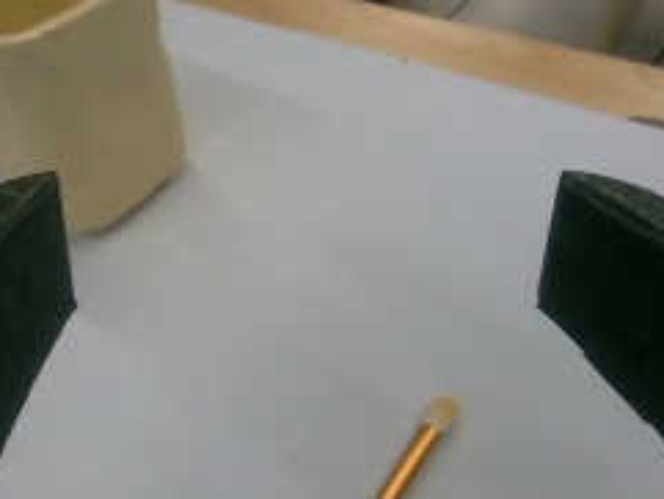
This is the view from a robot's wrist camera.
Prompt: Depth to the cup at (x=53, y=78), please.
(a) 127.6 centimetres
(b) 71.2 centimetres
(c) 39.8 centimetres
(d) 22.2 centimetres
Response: (d)

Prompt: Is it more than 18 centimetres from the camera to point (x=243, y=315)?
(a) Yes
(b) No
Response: (a)

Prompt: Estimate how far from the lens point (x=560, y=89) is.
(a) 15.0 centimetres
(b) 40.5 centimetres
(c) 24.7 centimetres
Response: (b)

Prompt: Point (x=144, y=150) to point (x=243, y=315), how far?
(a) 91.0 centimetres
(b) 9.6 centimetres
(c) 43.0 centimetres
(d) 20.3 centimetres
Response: (b)

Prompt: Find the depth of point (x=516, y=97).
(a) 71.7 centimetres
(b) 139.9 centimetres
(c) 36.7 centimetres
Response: (c)

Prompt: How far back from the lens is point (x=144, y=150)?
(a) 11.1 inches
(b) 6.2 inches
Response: (a)

